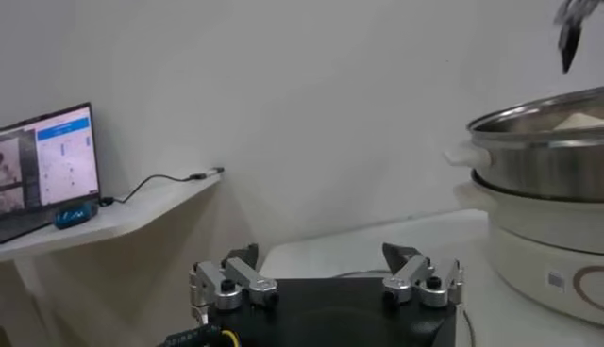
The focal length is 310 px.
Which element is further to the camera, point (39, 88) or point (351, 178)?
point (39, 88)

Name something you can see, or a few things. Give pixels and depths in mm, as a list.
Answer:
- monitor [46, 169]: 773 mm

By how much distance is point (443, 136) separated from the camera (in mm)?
666

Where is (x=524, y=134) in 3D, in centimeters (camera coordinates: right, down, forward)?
(22.8, -4.4, 32.0)

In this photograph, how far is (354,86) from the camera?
66.8 cm

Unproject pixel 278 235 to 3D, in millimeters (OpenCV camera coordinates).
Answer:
(-66, 147, 778)

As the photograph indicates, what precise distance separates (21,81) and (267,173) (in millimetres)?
685

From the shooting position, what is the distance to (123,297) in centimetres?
89.0

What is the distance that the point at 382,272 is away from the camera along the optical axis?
525 mm

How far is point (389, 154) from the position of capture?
27.23 inches

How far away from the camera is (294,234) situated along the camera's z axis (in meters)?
0.77

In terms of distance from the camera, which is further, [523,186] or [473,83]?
[473,83]

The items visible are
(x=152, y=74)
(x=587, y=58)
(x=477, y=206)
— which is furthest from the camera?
(x=152, y=74)

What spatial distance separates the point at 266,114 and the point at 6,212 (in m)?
0.72

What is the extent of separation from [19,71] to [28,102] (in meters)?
0.08

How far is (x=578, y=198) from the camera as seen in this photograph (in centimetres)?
29.6

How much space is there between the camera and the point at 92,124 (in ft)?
2.50

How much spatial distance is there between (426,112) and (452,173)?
0.481 ft
